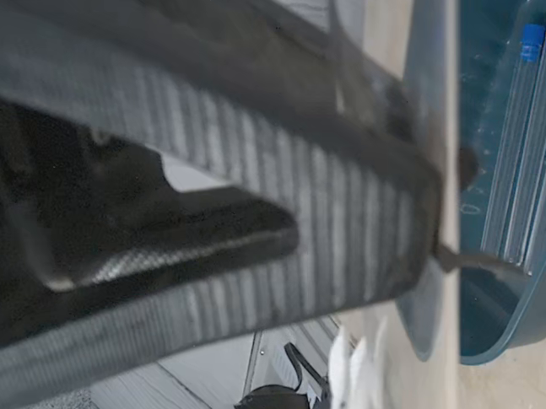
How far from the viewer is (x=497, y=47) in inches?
15.29

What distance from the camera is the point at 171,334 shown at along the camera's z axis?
0.070 meters

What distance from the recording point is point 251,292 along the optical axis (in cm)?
6.6

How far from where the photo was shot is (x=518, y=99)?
0.378 meters

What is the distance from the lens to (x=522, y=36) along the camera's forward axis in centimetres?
36.6

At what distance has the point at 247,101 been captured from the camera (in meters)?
0.059

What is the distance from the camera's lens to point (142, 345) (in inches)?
2.78

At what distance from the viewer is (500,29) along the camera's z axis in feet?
1.256
